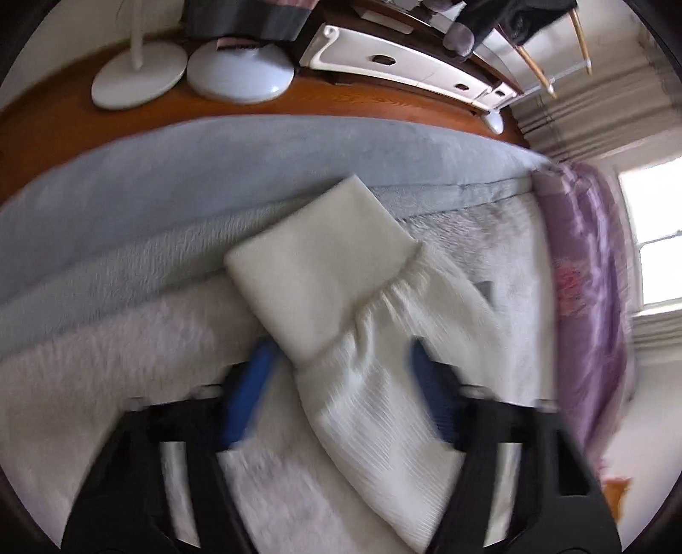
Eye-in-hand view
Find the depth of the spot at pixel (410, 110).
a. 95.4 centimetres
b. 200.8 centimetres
a. 95.4 centimetres
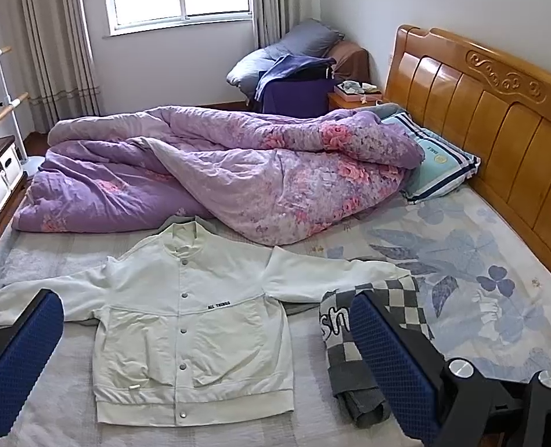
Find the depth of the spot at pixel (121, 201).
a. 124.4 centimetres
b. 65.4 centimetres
a. 124.4 centimetres
